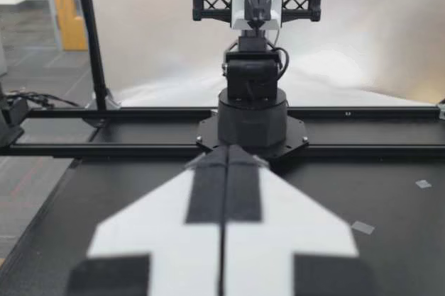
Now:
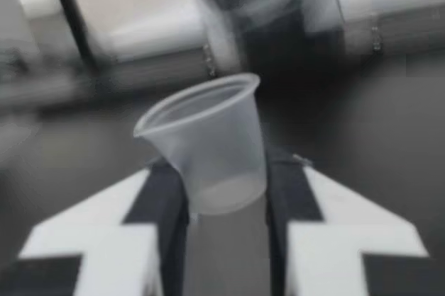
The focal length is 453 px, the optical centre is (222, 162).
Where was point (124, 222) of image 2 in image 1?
moved
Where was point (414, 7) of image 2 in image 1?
[335, 141]
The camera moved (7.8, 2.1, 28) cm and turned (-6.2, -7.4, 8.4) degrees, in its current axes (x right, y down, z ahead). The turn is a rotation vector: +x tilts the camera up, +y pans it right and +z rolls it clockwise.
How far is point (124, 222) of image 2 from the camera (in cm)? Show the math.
In image 1: it moved, so can't triangulate
Depth: about 7.2 cm
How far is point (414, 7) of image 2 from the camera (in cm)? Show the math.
In image 1: (335, 141)
Lens distortion: small
Corrected for the turn = (335, 141) rotated by (6.2, 7.4, -8.4) degrees = (393, 68)
Disparity in y = 68 - 7 = 61 px
Pixels from centre = 68 - 162 = -94 px
Depth = (focal length * move down - pixels from centre * move ahead) / disparity = (453 * 2.1 - (-94) * 28) / 61 = (951.3 - (-2632)) / 61 = 3583.3 / 61 = 58.7 cm
